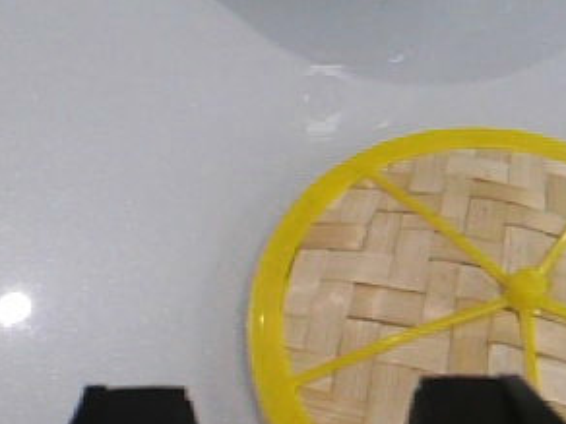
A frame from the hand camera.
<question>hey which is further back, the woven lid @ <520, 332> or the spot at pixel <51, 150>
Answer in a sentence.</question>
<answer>The farther one is the spot at pixel <51, 150>.</answer>
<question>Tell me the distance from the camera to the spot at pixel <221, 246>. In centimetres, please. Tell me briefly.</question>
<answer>Around 44.2 cm.</answer>
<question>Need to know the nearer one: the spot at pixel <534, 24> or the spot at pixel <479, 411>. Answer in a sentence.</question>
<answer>Pretty sure it's the spot at pixel <479, 411>.</answer>
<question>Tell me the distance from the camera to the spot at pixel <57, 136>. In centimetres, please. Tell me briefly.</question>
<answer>About 47.7 cm.</answer>
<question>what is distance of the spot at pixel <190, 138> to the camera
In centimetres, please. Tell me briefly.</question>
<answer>Depth: 47.9 cm.</answer>
